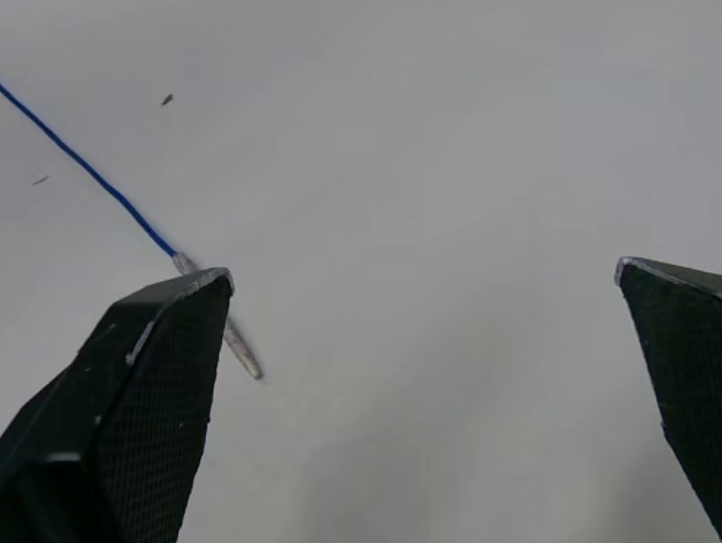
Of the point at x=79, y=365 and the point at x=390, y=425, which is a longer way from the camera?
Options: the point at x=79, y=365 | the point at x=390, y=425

the point at x=390, y=425

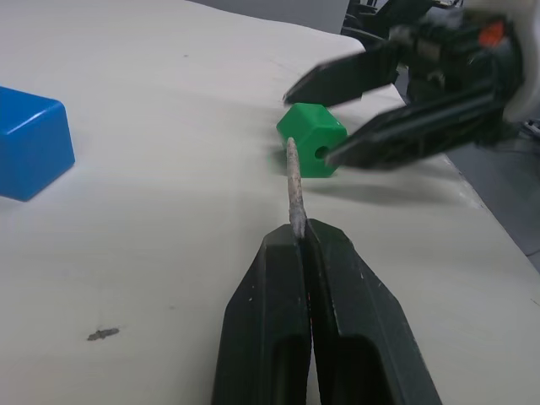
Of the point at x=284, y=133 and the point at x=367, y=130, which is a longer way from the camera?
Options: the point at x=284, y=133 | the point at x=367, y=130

the point at x=284, y=133

